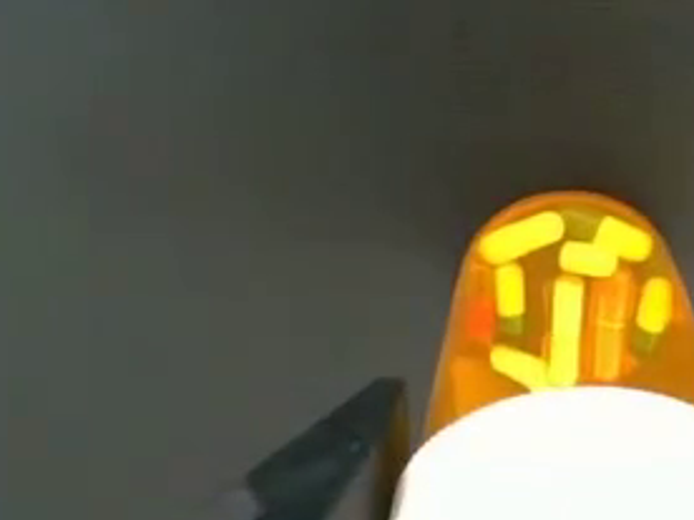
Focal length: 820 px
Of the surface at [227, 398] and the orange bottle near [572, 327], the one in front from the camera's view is the orange bottle near [572, 327].
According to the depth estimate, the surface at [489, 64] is 13.3 cm from the camera.
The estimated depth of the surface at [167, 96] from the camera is 15.0 cm.
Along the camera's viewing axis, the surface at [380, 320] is 16.1 cm out.
